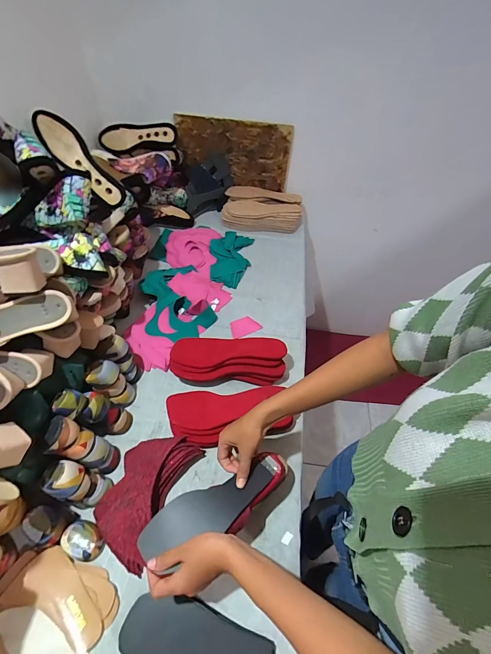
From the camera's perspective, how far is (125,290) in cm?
75.3

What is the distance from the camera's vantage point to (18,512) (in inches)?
18.26

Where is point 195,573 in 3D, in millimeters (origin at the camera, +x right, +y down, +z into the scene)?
(-63, 310, 395)

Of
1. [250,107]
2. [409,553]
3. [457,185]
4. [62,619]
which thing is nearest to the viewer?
[409,553]

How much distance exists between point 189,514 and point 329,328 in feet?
4.462

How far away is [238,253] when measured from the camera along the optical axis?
0.953 metres

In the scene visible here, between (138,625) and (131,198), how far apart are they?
2.749 feet

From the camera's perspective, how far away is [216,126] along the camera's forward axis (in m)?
0.952

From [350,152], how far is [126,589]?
105.9cm

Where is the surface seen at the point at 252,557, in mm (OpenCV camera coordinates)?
(8, 286, 388)

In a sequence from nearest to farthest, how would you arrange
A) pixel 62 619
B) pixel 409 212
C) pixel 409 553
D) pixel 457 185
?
pixel 409 553, pixel 62 619, pixel 457 185, pixel 409 212

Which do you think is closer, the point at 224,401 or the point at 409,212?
the point at 224,401

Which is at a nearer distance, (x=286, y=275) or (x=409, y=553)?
(x=409, y=553)

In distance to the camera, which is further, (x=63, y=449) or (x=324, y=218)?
(x=324, y=218)

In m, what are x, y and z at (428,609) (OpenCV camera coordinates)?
(0.119, 0.183, 0.203)

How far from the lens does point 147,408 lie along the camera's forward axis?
2.213 ft

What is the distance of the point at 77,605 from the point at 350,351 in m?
0.554

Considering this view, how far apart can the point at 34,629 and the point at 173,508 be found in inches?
10.39

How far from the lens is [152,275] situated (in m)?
0.853

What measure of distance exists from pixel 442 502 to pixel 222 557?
289 millimetres

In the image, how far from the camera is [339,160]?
88.3 cm

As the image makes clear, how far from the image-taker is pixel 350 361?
0.430 m

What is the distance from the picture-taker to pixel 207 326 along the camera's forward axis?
808 millimetres
